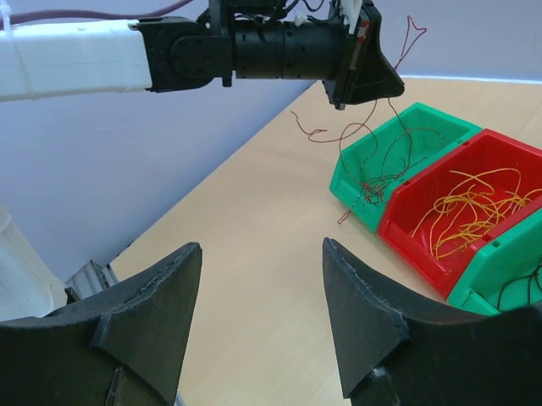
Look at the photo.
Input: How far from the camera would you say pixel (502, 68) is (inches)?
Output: About 22.2 inches.
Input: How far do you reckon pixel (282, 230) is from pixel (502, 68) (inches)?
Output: About 18.3 inches.
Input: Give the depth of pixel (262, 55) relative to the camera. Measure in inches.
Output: About 12.6 inches.
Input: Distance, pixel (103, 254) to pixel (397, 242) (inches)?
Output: About 24.7 inches.
